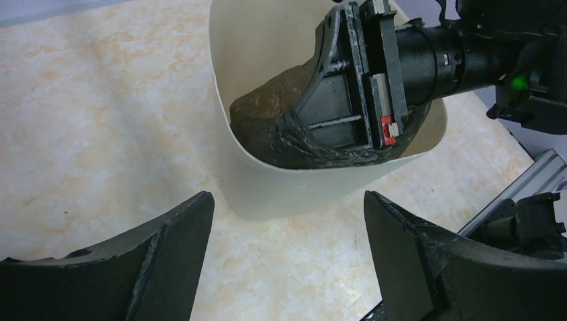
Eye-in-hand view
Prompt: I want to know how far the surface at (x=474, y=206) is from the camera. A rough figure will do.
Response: 56 centimetres

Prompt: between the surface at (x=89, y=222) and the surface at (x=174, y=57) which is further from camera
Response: the surface at (x=174, y=57)

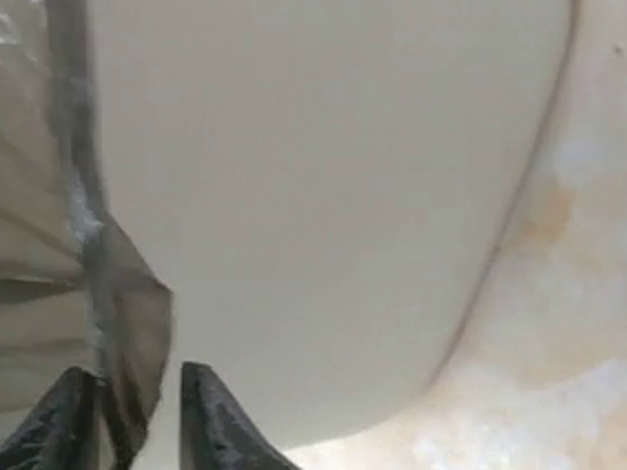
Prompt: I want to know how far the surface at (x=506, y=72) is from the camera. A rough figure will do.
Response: 26 centimetres

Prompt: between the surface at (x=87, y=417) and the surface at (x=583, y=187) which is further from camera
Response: the surface at (x=583, y=187)

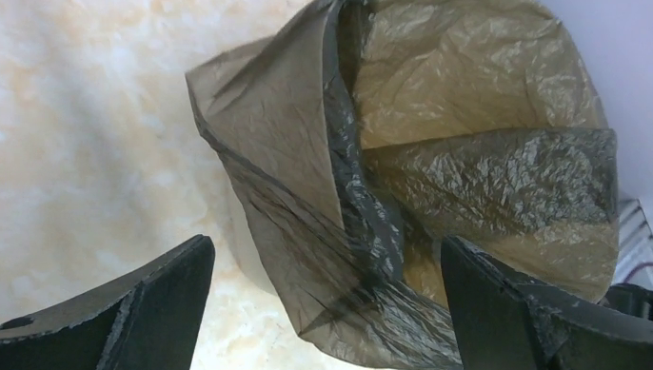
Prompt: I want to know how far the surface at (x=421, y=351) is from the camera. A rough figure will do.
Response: 18 centimetres

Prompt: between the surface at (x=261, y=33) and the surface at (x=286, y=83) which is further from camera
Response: the surface at (x=261, y=33)

